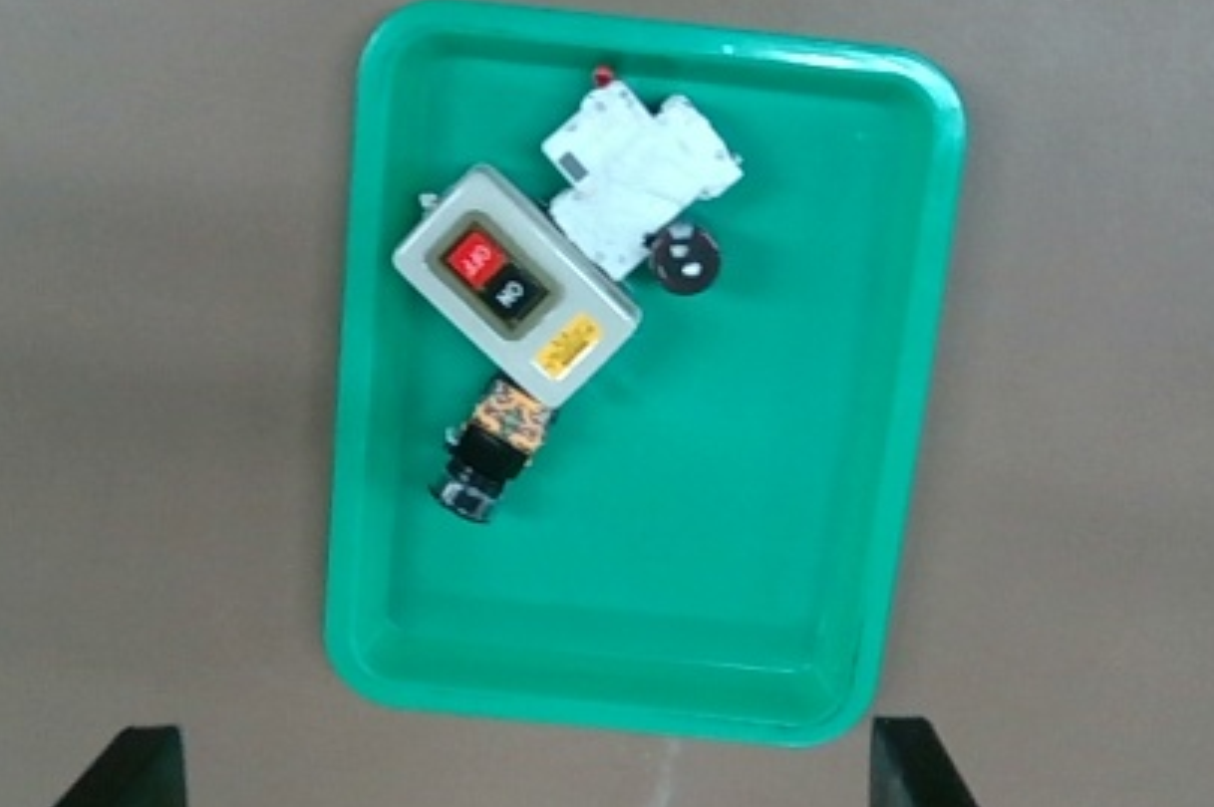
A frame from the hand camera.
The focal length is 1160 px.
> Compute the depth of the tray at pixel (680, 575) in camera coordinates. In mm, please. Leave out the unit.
571
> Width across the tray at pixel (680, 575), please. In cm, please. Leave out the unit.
26.3
